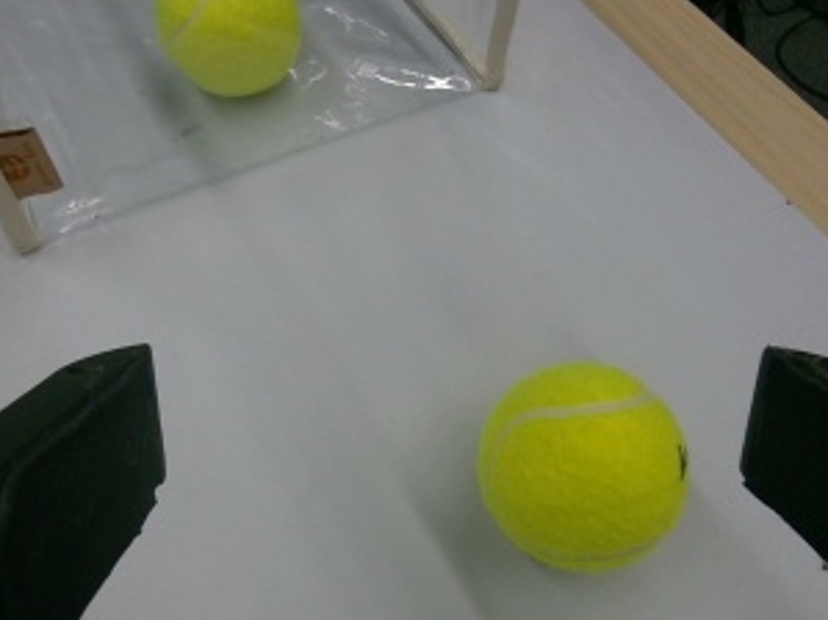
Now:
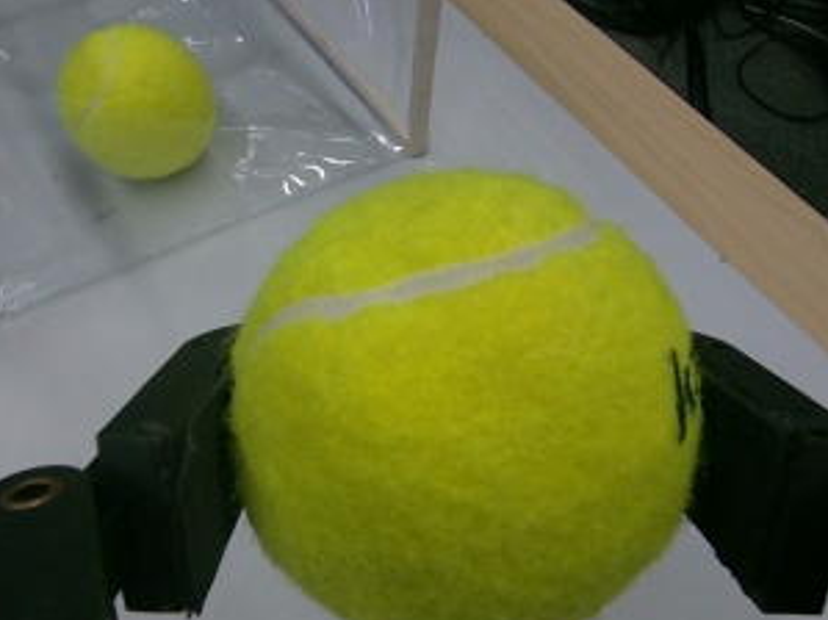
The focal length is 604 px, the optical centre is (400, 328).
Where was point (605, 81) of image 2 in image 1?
[671, 30]
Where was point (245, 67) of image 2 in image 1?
out of view
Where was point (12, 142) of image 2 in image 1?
[99, 57]
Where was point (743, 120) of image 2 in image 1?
hidden
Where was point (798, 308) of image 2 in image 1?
out of view
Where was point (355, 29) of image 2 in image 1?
out of view
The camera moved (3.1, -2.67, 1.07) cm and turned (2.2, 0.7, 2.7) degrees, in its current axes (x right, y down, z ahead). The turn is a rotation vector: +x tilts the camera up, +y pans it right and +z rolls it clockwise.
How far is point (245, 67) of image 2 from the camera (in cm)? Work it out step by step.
Same point in image 1: out of view, so can't triangulate
Depth ~ 34.6 cm
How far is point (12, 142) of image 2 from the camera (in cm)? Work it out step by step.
Same point in image 1: (99, 57)
Lens distortion: small
Without the rotation = (99, 57) rotated by (-2.2, -0.7, -2.7) degrees = (83, 97)
Shift in x = 83 - 12 = 71 px
Pixels from centre = 83 - 400 = -317 px
Depth = (focal length * move right - pixels from centre * move ahead) / shift = (604 * 3.1 - (-317) * 1.07) / 71 = (1872.4 - (-339.19)) / 71 = 2211.59 / 71 = 31.1 cm
